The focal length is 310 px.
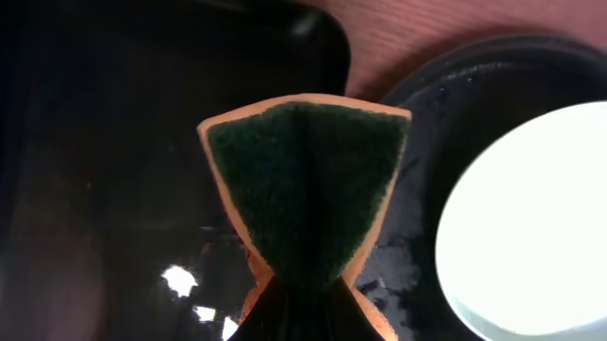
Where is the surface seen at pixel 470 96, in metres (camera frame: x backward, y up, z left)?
(-0.226, 0.055, -0.121)

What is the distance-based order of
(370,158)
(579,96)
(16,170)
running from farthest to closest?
(579,96), (16,170), (370,158)

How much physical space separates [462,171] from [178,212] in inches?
7.97

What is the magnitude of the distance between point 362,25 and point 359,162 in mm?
162

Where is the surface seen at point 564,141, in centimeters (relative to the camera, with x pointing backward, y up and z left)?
(-22.7, 2.2, -19.2)

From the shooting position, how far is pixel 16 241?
0.17 m

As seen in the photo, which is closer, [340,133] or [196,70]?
[340,133]

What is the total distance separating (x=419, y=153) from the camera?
0.732 feet

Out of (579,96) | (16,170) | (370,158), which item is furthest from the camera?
(579,96)

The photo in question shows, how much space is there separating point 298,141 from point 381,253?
0.17m

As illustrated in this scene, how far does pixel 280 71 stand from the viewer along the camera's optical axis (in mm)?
198

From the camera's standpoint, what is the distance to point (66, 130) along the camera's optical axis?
17.5 cm

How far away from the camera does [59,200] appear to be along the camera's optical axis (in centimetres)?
17.8

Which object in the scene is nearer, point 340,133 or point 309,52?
point 340,133

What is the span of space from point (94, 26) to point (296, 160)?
17.0 centimetres

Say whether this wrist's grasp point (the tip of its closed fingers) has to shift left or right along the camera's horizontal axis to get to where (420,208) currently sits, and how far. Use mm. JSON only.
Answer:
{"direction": "right", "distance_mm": 86}

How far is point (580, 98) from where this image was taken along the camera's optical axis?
0.797 feet

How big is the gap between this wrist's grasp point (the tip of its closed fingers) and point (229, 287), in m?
0.13

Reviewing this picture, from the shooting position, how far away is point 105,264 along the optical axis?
0.19 metres

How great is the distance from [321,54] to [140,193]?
0.14 m

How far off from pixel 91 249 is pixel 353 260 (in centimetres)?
17.8

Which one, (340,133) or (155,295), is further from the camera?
(155,295)

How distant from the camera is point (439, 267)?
0.752ft

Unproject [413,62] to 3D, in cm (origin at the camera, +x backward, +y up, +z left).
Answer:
(-22.0, 7.8, -7.6)

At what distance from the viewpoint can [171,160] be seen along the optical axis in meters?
0.19

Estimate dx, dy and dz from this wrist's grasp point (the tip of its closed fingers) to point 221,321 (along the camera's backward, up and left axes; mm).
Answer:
(-110, -67, 56)

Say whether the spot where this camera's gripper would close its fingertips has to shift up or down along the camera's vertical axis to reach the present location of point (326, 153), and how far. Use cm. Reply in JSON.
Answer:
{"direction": "up", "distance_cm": 3.8}
